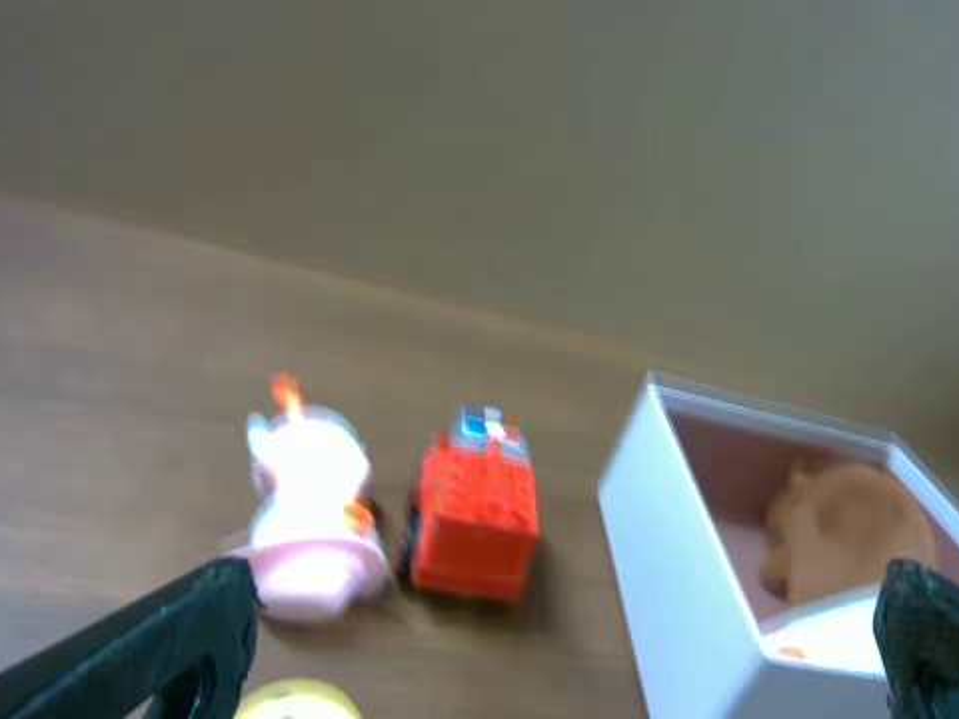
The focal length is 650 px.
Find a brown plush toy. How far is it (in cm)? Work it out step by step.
Pixel: (850, 522)
Edges: (771, 544), (915, 504)
Size in the image = sqrt((915 - 771)^2 + (544 - 504)^2) = 149 px
Physical size ≈ 9.1 cm
Depth = focal length * physical size / size in the image = 650 * 9.1 / 149 = 39.7 cm
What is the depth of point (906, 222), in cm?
64.2
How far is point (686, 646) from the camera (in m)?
0.28
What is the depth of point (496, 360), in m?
0.55
